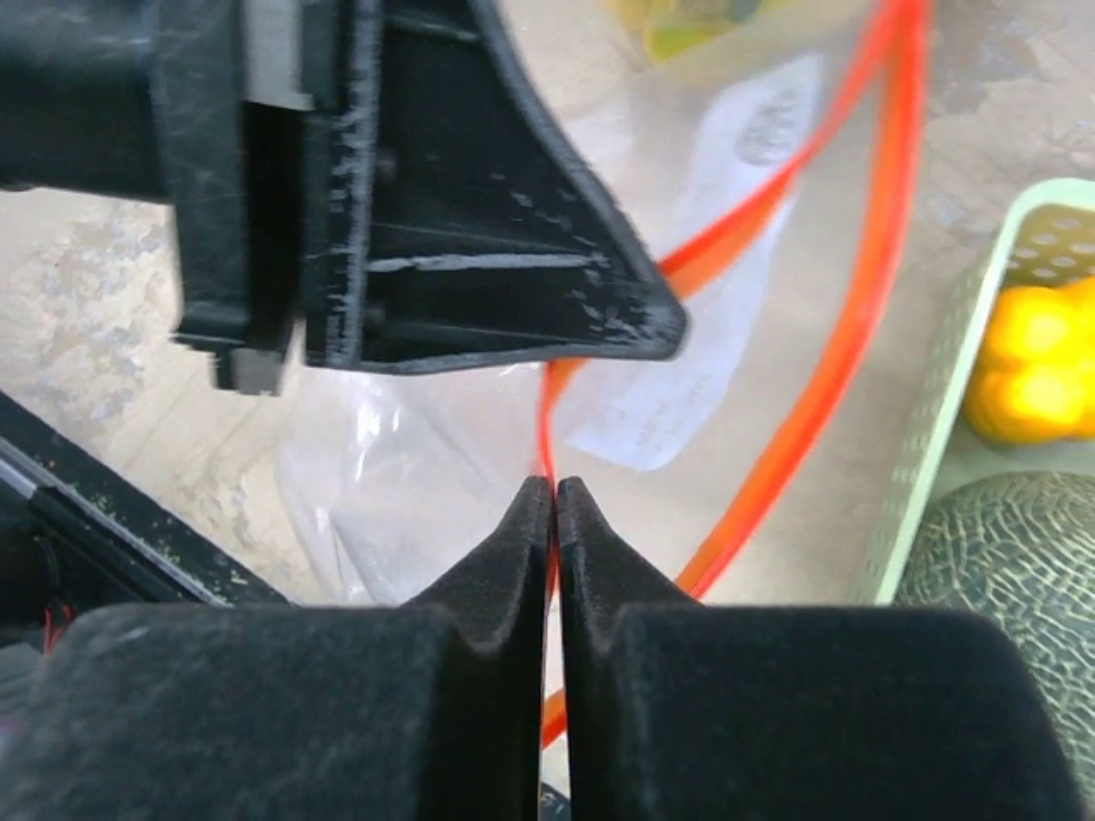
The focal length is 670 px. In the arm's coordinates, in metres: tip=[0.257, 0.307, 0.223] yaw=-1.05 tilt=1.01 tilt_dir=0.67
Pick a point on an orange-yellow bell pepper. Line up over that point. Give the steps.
Orange-yellow bell pepper: pixel (1032, 383)
Going straight down, the gripper lands at: (649, 486)
Error right in the image ≈ 0.150 m
Error up in the image ≈ 0.038 m
Image right, in the arm's axes = (cos(yaw), sin(yaw)) = (cos(-1.05), sin(-1.05)) = (0.498, -0.867)
Image up, in the arm's axes = (-sin(yaw), cos(yaw)) = (0.867, 0.498)
Move = error right × image right + error up × image up = 0.150 × (0.498, -0.867) + 0.038 × (0.867, 0.498) = (0.108, -0.111) m
New position = tip + move = (0.257, 0.307) + (0.108, -0.111) = (0.365, 0.196) m
Length of the move = √(0.108² + (-0.111)²) = 0.155 m
Already lined up (within 0.02 m)? 0.155 ≥ 0.02, so no
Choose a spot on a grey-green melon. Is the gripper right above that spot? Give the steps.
Grey-green melon: pixel (1005, 546)
Going straight down, the gripper lands at: (649, 486)
Error right in the image ≈ 0.130 m
Error up in the image ≈ -0.020 m
Image right, in the arm's axes = (cos(yaw), sin(yaw)) = (cos(-1.05), sin(-1.05)) = (0.498, -0.867)
Image up, in the arm's axes = (-sin(yaw), cos(yaw)) = (0.867, 0.498)
Move = error right × image right + error up × image up = 0.130 × (0.498, -0.867) + (-0.020) × (0.867, 0.498) = (0.047, -0.123) m
New position = tip + move = (0.257, 0.307) + (0.047, -0.123) = (0.304, 0.184) m
Length of the move = √(0.047² + (-0.123)²) = 0.132 m
Lined up (within 0.02 m)? 0.132 ≥ 0.02, so no
